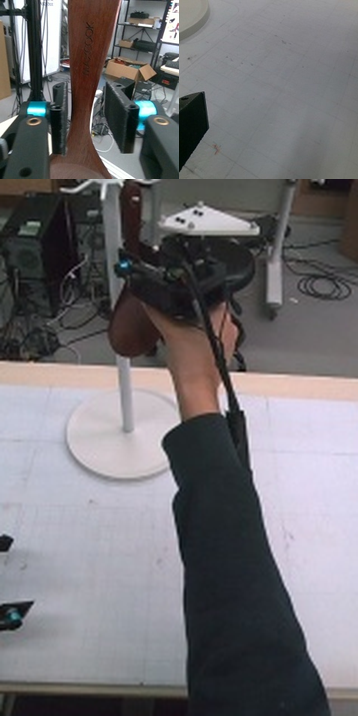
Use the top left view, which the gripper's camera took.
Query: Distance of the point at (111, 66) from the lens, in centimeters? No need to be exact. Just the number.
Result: 254
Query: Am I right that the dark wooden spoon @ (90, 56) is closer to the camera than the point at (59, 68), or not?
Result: Yes.
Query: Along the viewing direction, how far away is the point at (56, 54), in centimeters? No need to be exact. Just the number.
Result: 238
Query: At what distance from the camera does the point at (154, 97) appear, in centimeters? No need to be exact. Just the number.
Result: 220
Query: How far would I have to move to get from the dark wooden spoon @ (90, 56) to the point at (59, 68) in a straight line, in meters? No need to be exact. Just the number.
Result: 2.63
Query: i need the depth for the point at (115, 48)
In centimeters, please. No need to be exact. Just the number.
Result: 299
